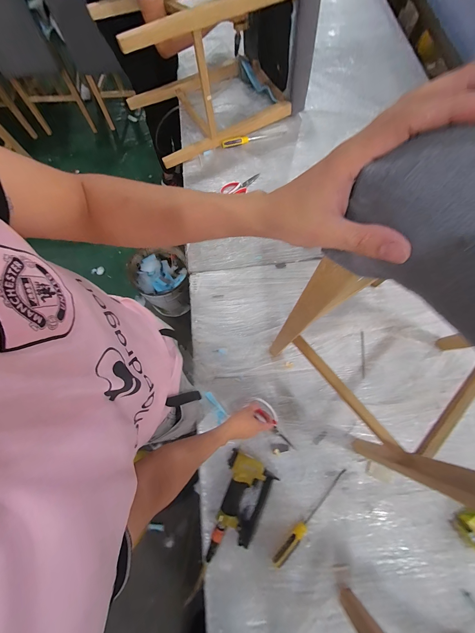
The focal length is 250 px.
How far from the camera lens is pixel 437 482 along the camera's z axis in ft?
1.328

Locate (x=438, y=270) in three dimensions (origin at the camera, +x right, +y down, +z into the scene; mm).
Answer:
(133, -30, 166)

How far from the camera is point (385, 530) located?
0.655 metres

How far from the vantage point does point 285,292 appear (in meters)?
0.858

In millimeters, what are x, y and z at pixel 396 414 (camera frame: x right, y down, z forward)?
(467, 287, 734)

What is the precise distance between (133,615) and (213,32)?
9.359 ft

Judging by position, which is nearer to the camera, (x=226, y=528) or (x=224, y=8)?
(x=226, y=528)

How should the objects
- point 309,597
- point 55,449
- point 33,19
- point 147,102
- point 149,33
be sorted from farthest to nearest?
point 33,19 > point 147,102 > point 149,33 > point 309,597 > point 55,449

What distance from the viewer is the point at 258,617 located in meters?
0.608

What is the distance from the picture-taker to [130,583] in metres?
1.213

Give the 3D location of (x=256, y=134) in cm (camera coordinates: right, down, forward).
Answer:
(8.4, -78.5, 108.1)

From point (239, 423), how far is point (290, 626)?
0.497 metres

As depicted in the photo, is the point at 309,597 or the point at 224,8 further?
the point at 224,8

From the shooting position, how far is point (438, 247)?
0.522 feet

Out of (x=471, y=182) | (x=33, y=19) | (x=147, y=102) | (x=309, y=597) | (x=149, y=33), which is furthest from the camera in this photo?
(x=33, y=19)

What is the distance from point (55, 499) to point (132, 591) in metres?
1.624

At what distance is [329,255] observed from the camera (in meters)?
0.269

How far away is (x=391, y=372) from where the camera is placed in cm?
77.5

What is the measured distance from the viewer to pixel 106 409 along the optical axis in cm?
23.6

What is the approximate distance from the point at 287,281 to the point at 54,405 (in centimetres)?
77.9

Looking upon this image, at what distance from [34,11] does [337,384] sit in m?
2.283

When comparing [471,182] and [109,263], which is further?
[109,263]

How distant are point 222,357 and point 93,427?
59.1 centimetres
